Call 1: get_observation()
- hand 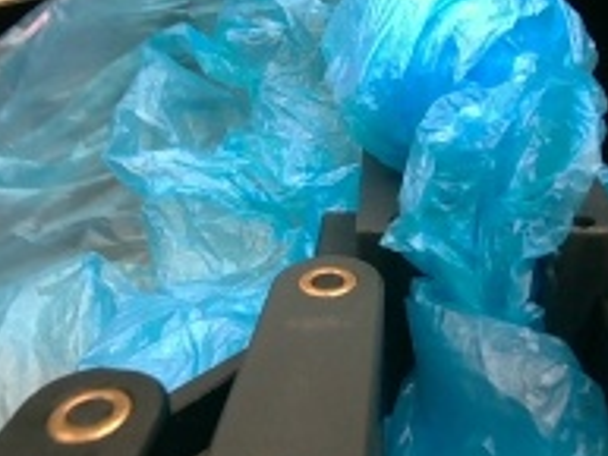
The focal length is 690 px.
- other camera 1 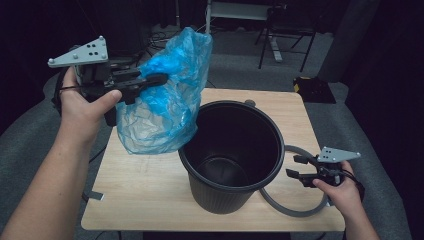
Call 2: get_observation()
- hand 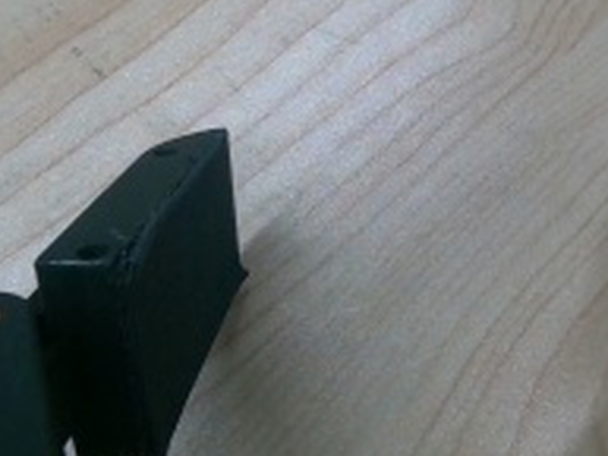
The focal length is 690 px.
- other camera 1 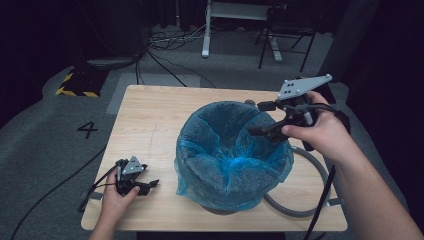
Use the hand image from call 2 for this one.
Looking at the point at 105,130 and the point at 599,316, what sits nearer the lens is the point at 599,316.
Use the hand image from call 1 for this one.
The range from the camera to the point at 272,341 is three inches.
